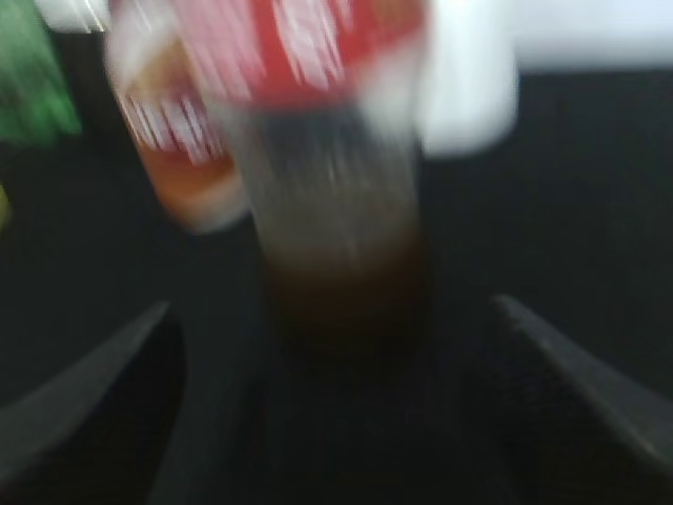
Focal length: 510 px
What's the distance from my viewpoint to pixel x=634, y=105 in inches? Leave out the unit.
13.3
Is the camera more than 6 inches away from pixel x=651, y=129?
yes
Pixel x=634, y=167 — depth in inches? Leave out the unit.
11.6
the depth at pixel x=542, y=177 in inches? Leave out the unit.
11.9
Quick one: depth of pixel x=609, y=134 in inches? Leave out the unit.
12.7
